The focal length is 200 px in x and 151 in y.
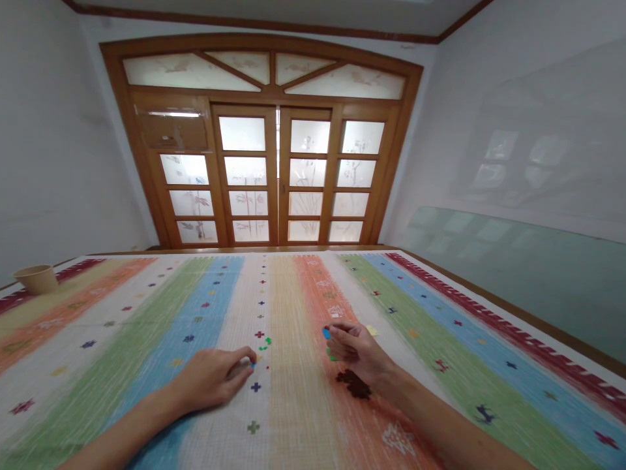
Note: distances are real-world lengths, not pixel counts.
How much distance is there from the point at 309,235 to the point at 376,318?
6.924 feet

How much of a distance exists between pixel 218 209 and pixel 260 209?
467 mm

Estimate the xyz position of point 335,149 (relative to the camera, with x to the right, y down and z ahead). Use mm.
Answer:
(223, -1142, 2074)

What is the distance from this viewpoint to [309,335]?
1.491 ft

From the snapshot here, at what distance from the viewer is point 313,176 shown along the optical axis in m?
2.23

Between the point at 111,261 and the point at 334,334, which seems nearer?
the point at 334,334

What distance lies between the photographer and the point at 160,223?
7.061 ft

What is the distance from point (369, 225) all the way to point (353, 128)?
1.39 meters

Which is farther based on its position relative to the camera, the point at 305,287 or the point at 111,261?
the point at 111,261

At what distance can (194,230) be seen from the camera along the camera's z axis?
2.32 m

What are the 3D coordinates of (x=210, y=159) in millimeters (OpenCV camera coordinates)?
(-1001, -977, 1892)

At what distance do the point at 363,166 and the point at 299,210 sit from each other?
928 millimetres

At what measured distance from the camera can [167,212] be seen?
6.614 ft

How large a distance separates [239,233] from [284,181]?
97.1 cm

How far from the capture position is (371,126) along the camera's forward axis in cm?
204.9

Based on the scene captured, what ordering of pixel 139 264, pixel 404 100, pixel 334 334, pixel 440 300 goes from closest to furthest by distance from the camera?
pixel 334 334 → pixel 440 300 → pixel 139 264 → pixel 404 100

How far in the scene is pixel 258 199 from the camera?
2233mm

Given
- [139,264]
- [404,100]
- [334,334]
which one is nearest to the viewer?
[334,334]

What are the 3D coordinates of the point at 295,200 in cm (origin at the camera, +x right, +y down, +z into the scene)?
(-20.1, -53.8, 235.2)

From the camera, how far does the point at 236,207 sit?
2.25 m

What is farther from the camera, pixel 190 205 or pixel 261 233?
pixel 261 233

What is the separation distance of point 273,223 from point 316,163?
1.00m

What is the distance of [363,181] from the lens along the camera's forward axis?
231.9 cm
